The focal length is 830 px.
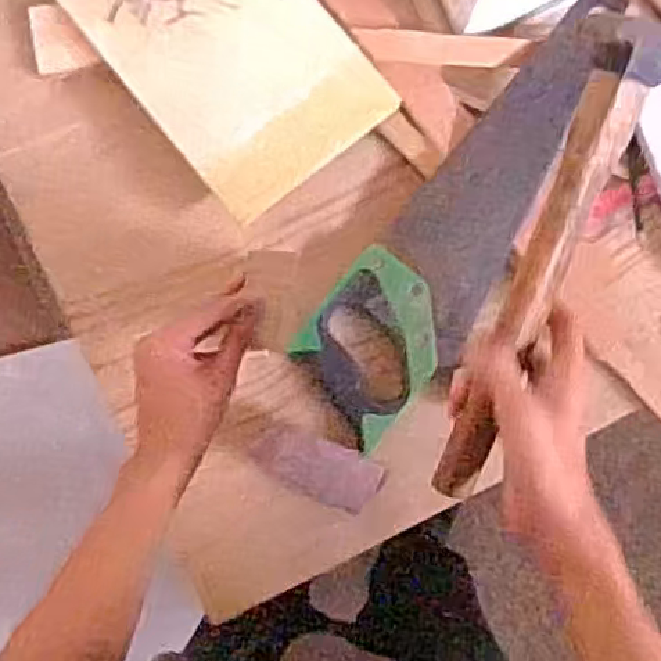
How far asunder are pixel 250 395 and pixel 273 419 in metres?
0.028

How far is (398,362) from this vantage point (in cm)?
70.1

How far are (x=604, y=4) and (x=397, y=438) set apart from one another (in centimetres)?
41.0

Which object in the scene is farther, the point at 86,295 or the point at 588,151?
the point at 86,295

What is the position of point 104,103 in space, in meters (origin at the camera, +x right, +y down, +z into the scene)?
(-0.195, -0.197, 0.717)

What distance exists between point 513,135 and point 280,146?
0.200 metres

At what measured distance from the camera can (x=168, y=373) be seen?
1.935ft

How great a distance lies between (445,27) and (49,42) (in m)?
0.346

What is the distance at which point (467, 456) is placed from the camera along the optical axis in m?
0.537

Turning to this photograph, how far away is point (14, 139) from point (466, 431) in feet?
1.536

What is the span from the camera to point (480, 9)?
0.665 m

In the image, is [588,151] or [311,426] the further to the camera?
[311,426]

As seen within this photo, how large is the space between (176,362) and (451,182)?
0.295m

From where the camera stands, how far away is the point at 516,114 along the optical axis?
71.1 cm

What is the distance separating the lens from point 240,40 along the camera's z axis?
696 mm

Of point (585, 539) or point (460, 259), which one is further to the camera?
point (460, 259)

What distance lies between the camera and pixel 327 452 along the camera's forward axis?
699 mm

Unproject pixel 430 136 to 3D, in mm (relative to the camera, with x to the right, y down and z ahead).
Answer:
(88, -171, 730)

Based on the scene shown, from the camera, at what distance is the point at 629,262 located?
72.0cm

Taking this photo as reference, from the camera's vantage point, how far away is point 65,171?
28.41 inches

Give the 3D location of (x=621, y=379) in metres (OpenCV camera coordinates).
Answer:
(0.251, 0.042, 0.717)
